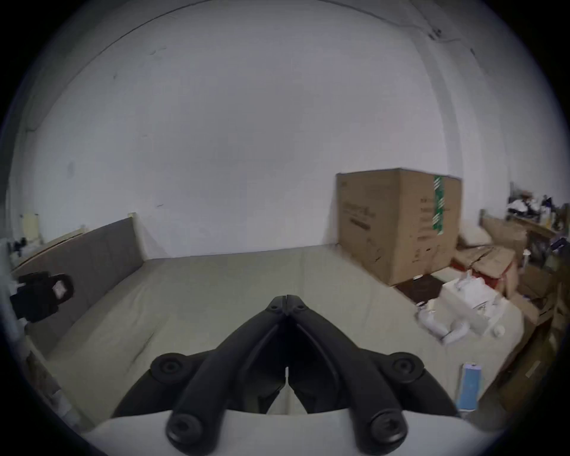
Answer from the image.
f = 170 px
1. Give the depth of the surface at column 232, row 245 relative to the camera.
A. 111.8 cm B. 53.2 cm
A
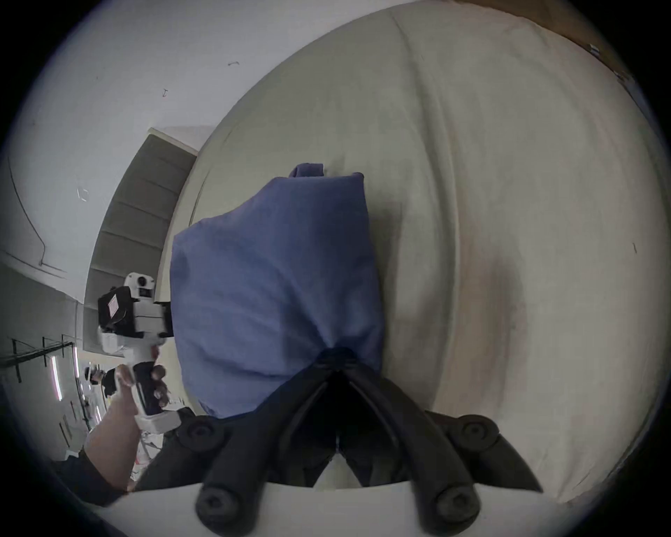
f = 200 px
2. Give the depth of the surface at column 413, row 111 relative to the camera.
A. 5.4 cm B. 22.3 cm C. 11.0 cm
C
